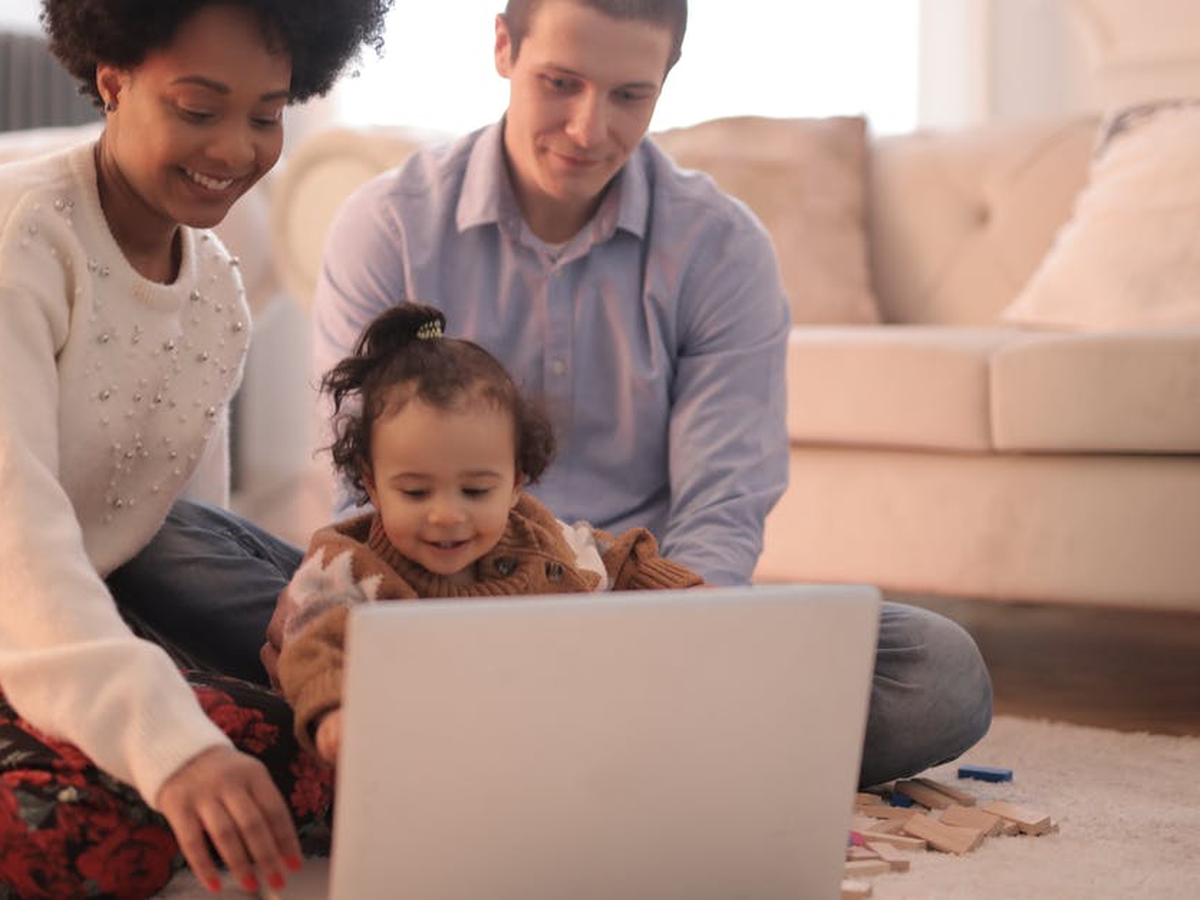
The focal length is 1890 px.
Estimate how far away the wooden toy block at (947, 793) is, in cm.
167.3
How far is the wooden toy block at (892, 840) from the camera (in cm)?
150.2
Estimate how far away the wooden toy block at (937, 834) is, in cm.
151.8
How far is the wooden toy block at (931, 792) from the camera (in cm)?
166.2
